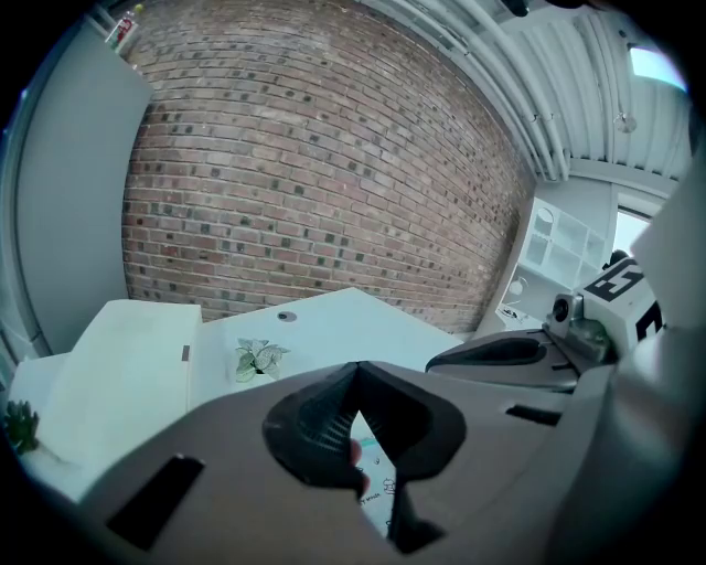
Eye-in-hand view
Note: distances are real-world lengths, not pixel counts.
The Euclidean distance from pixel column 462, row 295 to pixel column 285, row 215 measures 158.4 centimetres.
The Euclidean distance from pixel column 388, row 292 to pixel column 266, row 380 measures 89.9 centimetres.
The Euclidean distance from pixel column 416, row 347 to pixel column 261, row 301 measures 73.1 centimetres.
